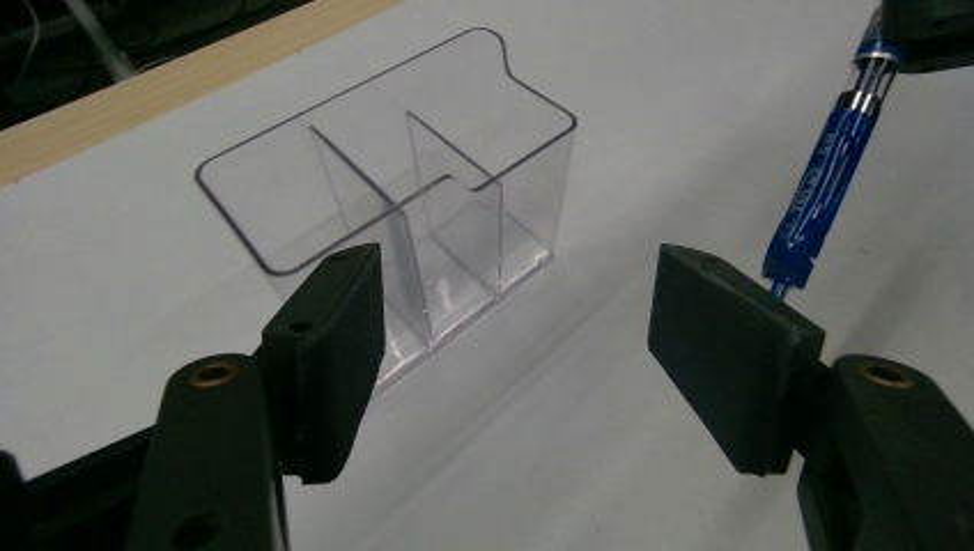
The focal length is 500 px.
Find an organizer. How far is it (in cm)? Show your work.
Position in the image: (416, 166)
Endpoints: (341, 95), (498, 299)
Size in the image = sqrt((498 - 341)**2 + (299 - 95)**2) = 257 px
Real size ~ 11.4 cm
Distance = focal length * real size / size in the image = 500 * 11.4 / 257 = 22.2 cm
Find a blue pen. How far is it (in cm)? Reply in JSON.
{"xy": [802, 228], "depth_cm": 13.8}
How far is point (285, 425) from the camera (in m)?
0.075
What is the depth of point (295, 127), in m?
0.178
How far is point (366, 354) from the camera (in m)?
0.093
